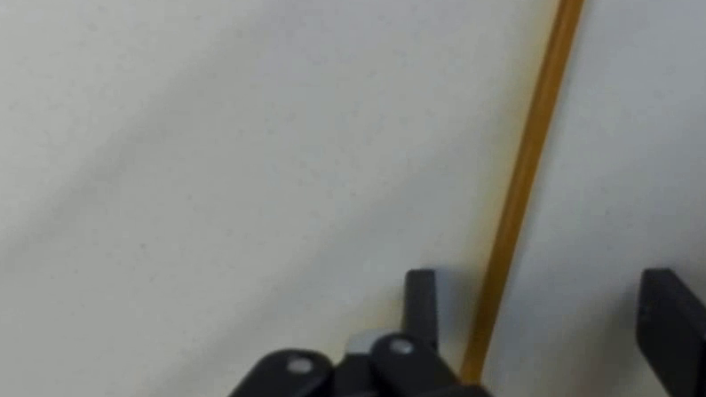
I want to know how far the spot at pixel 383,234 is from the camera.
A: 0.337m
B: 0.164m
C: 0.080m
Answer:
B
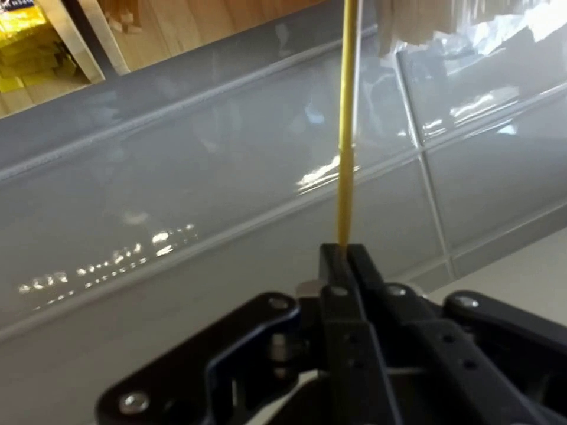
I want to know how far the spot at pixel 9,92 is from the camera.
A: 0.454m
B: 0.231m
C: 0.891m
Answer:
B
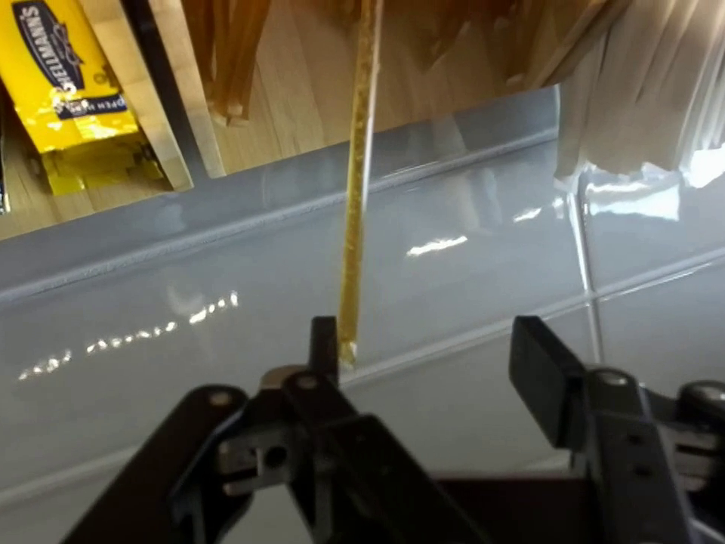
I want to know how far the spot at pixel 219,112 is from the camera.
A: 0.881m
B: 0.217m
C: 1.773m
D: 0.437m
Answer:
B
